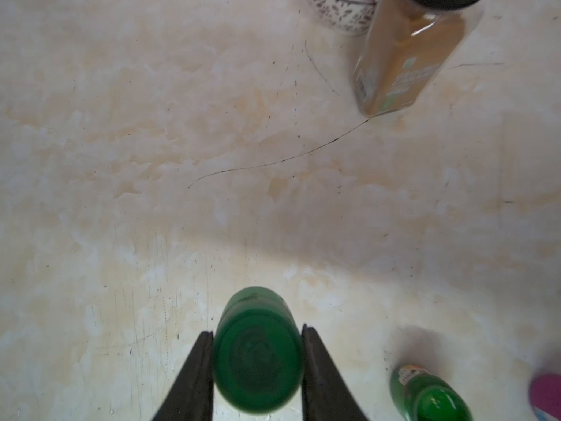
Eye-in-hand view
point (11, 183) depth (from camera):
219 millimetres.
camera range to point (237, 274):
200 millimetres.
depth at point (444, 127):
217 millimetres.
less depth (point (7, 96) vs point (63, 252)):
Point (63, 252).
range to point (255, 129):
222 millimetres.
point-to-point distance point (255, 129)–point (11, 183):
252 millimetres.
estimated 3D distance, point (63, 252) to point (237, 274):
163 millimetres.
point (391, 370) distance to camera:
186 millimetres.
